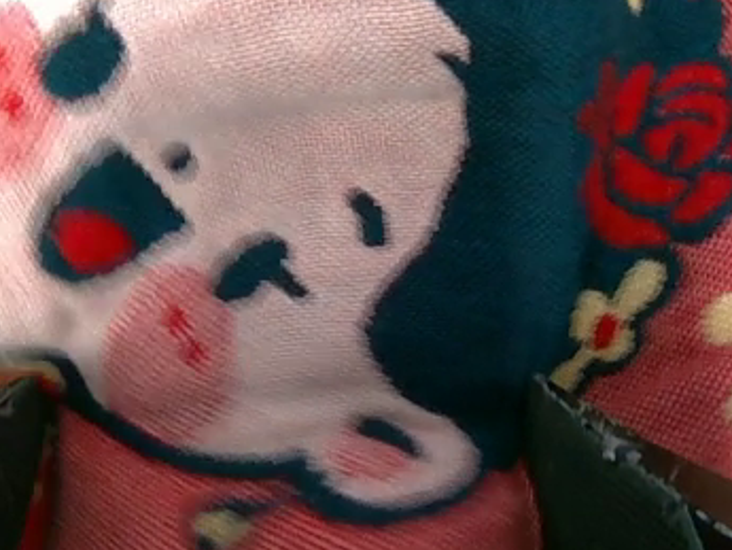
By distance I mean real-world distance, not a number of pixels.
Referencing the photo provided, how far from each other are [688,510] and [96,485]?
95mm

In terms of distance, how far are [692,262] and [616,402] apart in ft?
0.09

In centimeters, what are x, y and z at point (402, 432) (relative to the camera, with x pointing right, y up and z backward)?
(0.6, -2.6, -14.1)

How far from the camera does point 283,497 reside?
0.14 meters

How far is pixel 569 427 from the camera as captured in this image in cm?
12.4

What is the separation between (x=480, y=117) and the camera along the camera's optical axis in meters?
0.14

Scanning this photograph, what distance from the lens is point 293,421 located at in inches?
5.49

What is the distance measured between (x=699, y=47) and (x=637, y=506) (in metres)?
0.09

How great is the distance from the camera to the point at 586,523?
0.12m

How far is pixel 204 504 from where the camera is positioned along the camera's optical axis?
5.52 inches

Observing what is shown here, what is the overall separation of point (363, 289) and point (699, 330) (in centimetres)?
6.0

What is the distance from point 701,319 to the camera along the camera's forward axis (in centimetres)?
15.0

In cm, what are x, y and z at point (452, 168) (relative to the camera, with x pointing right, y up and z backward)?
(1.4, 1.7, -13.6)

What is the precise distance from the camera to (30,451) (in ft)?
0.45

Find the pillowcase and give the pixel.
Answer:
(255,296)
